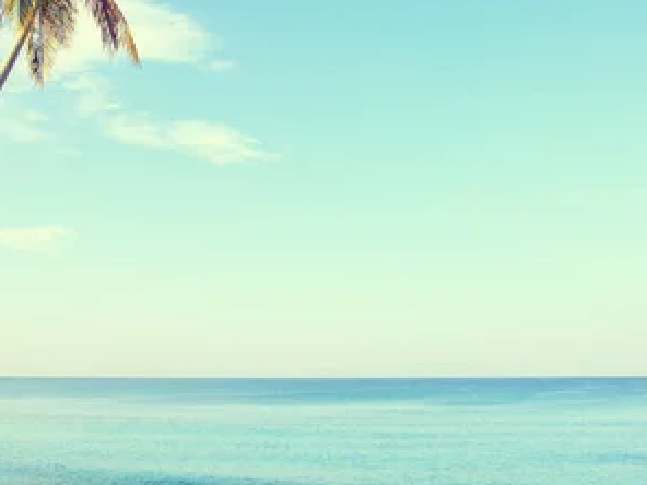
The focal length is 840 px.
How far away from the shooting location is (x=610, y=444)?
2143 inches

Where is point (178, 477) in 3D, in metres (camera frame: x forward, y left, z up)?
(35.81, 6.26, -10.04)

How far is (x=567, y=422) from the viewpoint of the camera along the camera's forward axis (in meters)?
76.3

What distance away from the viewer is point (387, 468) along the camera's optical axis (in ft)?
133

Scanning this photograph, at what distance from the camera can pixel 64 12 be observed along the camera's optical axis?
1410cm

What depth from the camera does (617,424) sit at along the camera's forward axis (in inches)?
2880

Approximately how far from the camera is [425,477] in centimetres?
3733

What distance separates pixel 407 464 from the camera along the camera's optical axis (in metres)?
42.6

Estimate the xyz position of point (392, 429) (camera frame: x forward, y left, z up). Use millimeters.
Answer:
(68244, -5284, -14787)

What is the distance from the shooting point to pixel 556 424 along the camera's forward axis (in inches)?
2907

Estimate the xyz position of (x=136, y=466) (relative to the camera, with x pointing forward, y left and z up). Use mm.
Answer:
(39461, 8898, -10608)

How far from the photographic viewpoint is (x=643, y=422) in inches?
2949
